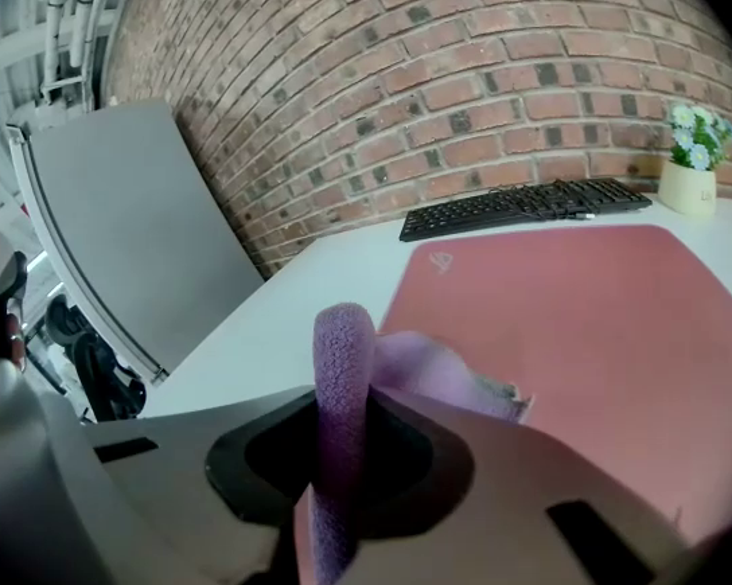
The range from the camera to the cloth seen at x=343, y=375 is 8.8 cm.
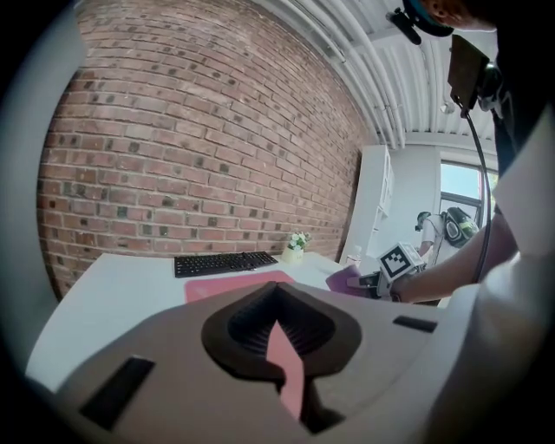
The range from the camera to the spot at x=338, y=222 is 126.2 cm.
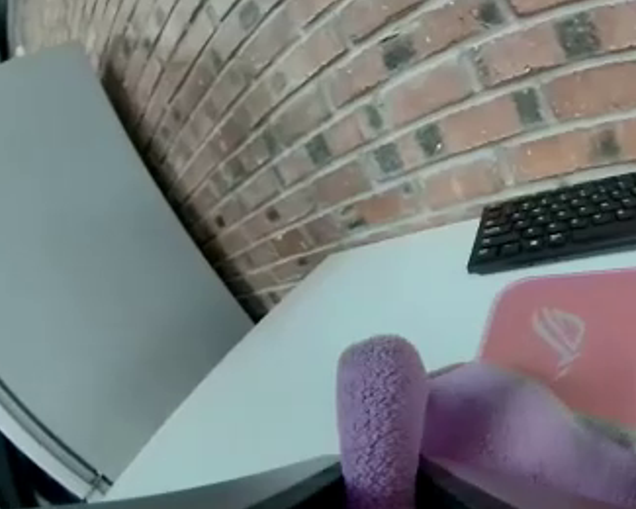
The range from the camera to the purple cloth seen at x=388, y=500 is 6.9 cm.
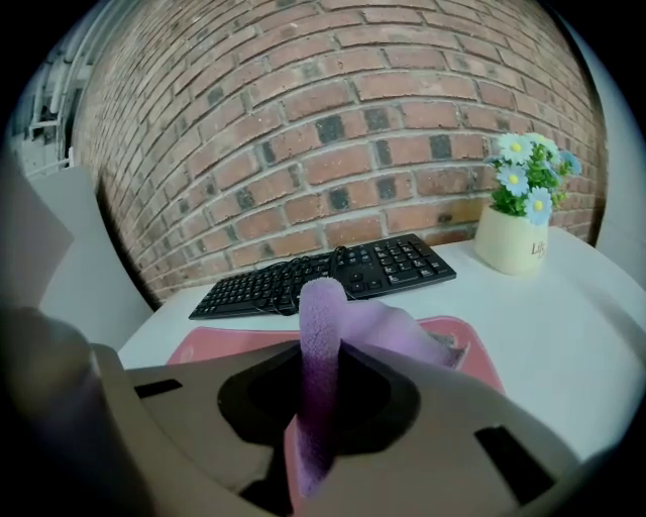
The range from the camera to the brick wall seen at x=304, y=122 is 19.5 cm.
